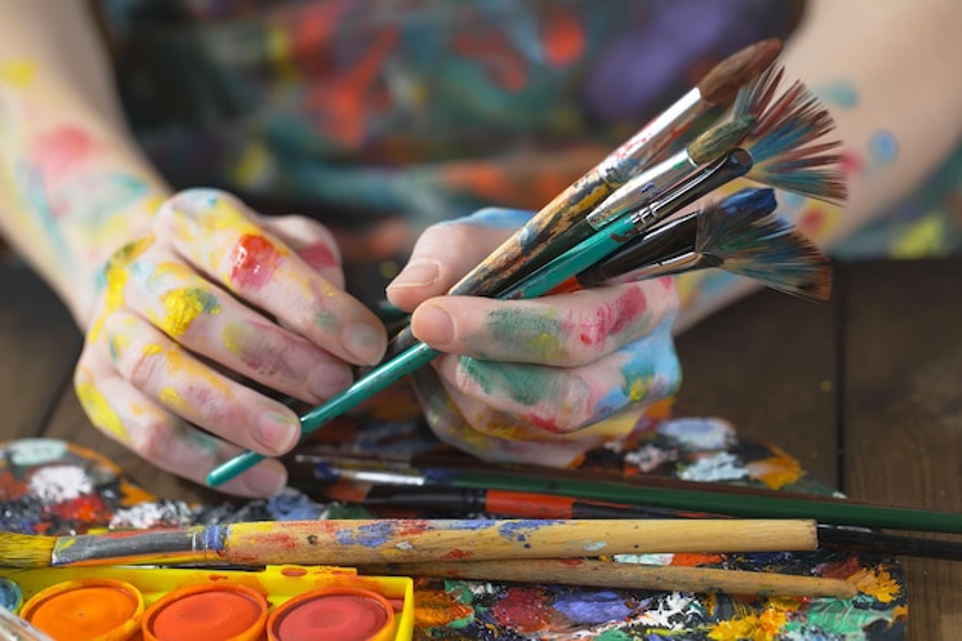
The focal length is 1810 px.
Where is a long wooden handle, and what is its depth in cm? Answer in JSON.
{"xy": [501, 538], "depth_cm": 54.0}
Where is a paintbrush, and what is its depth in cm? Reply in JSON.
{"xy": [526, 288], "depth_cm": 55.8}
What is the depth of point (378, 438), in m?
0.645
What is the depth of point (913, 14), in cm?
77.3
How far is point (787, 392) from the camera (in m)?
0.682
